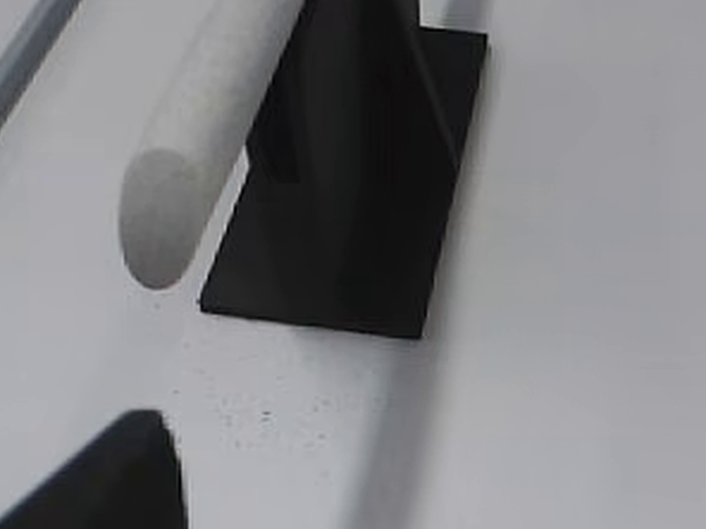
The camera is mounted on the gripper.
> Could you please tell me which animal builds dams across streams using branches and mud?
Beavers build dams across streams using branches and mud.
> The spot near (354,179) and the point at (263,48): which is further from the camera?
spot near (354,179)
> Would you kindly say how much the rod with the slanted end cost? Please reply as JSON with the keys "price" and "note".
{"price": null, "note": "The price can't be told from the photo."}
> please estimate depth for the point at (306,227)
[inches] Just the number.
14.6
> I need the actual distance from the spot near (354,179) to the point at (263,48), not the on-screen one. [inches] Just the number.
4.7
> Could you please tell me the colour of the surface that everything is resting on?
White or light grey
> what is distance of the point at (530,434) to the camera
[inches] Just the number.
14.9
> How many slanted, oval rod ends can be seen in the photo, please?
Just one
